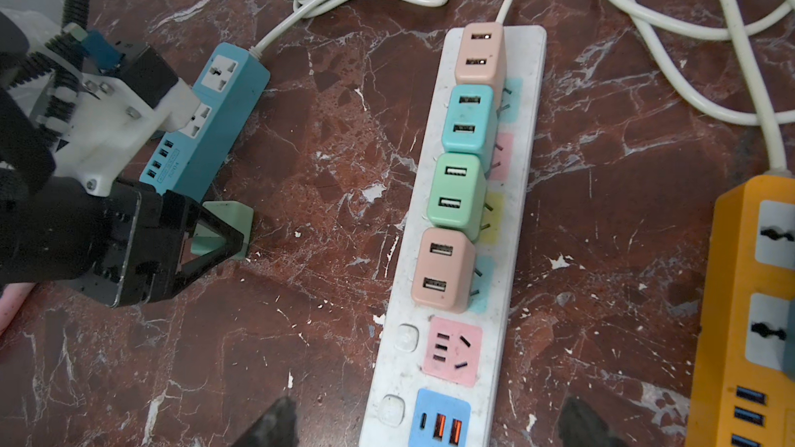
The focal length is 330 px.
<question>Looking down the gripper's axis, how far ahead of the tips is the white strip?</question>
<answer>about 17.3 centimetres</answer>
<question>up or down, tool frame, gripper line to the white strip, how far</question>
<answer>3.6 centimetres up</answer>
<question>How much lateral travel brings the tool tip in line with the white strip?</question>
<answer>7.5 centimetres right</answer>
